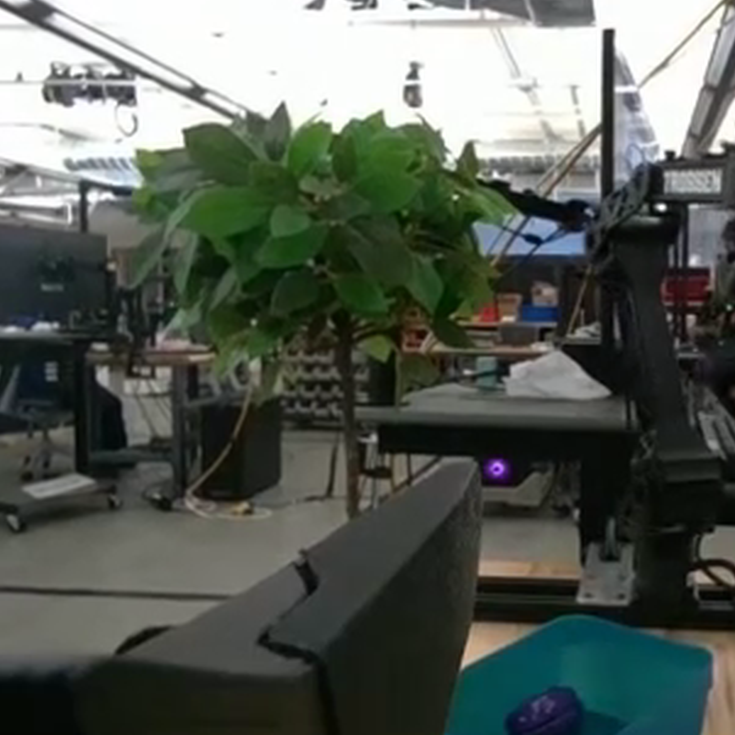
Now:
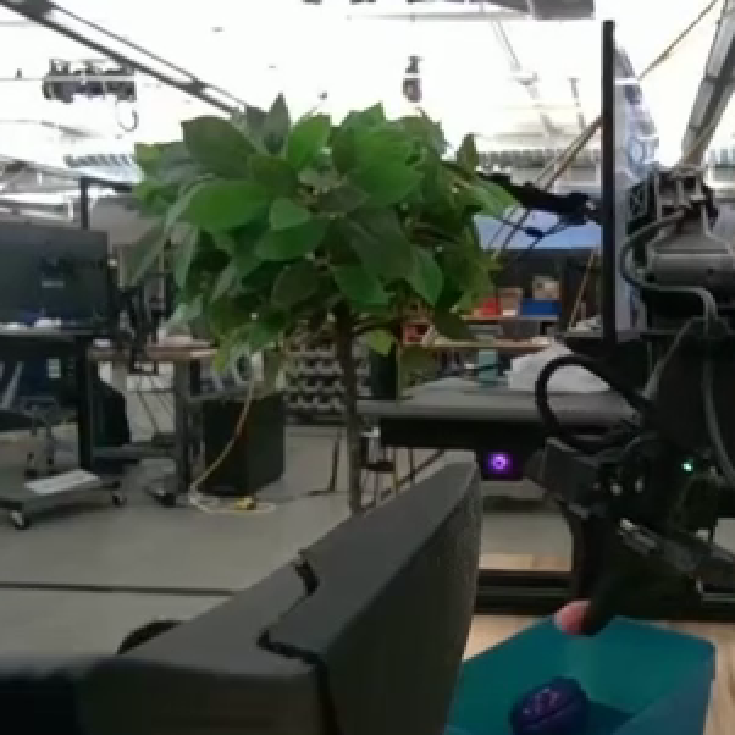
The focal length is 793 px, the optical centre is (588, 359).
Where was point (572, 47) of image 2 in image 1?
[573, 54]
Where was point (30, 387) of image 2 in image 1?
[27, 390]
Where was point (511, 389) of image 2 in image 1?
[509, 395]
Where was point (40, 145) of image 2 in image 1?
[39, 148]
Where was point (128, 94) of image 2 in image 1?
[128, 98]
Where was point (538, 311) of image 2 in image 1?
[537, 317]
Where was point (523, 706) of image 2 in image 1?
[520, 714]
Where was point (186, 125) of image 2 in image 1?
[188, 132]
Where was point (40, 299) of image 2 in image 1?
[38, 302]
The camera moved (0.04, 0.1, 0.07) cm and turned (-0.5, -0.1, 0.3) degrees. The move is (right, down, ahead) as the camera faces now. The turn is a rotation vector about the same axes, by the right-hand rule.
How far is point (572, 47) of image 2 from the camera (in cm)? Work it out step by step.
Match in image 1: (573, 54)
Lens distortion: small
Without the rotation = (573, 54) rotated by (0.5, 0.1, -0.3) degrees = (573, 46)
Shift in x = 573 - 572 = 1 px, too small to triangulate
Depth by eye ≈ 462.0 cm
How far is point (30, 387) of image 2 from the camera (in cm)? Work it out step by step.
Match in image 1: (27, 390)
Lens distortion: small
Without the rotation = (27, 390) rotated by (0.5, 0.1, -0.3) degrees = (29, 386)
Shift in x = 29 - 30 = -1 px, too small to triangulate
Depth by eye ≈ 426.5 cm
